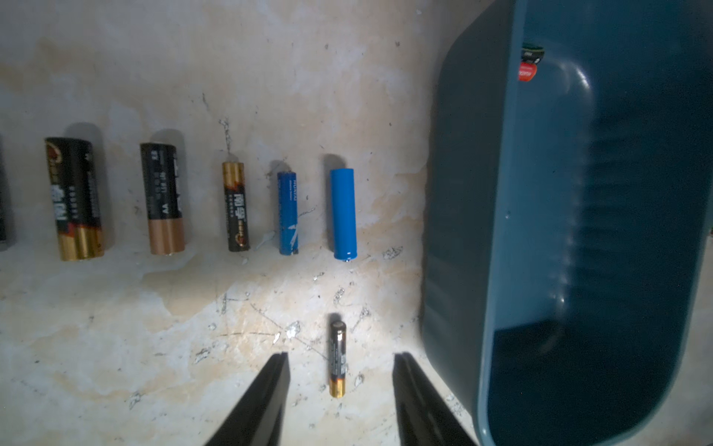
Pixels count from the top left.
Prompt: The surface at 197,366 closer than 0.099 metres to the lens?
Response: no

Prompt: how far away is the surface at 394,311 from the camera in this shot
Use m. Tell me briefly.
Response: Maybe 0.170 metres.

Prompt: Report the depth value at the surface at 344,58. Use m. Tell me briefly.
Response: Looks like 0.143 metres.

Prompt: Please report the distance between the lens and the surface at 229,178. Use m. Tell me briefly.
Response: Close to 0.124 metres.

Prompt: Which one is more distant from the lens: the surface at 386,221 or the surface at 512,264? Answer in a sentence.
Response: It's the surface at 512,264.

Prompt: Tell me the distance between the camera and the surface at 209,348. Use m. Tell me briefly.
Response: 0.139 metres from the camera.

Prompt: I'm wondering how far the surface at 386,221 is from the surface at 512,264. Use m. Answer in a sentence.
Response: My estimate is 0.110 metres.

